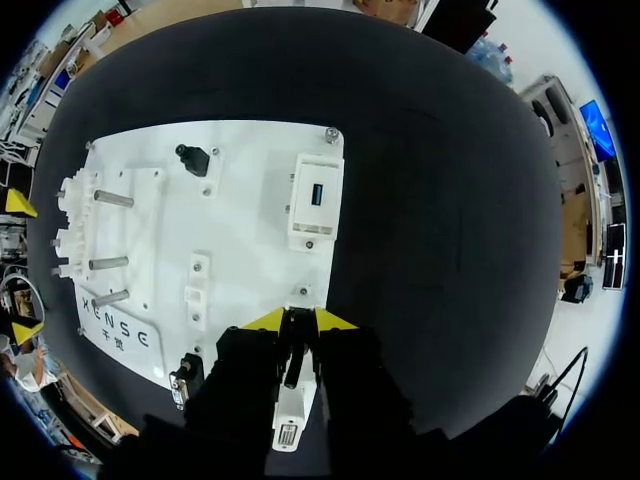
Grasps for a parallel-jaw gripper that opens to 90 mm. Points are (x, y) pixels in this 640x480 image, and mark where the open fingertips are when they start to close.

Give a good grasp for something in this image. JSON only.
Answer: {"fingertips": [[275, 196], [354, 202]]}

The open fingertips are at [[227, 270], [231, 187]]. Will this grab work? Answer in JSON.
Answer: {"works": false, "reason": "misses"}

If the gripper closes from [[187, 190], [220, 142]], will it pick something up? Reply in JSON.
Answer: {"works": true}

